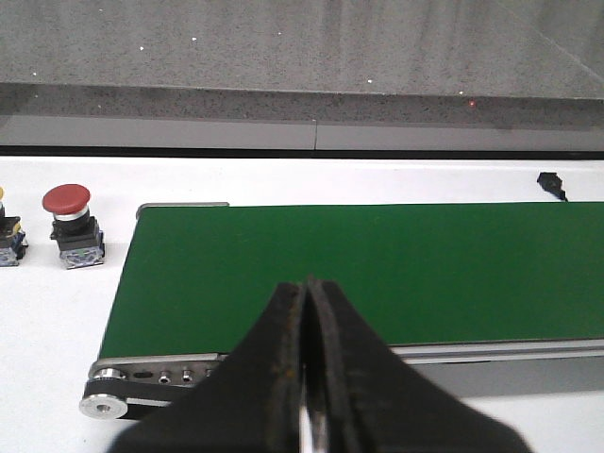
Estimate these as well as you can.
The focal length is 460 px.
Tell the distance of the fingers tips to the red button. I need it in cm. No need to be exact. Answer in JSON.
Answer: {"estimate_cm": 36}
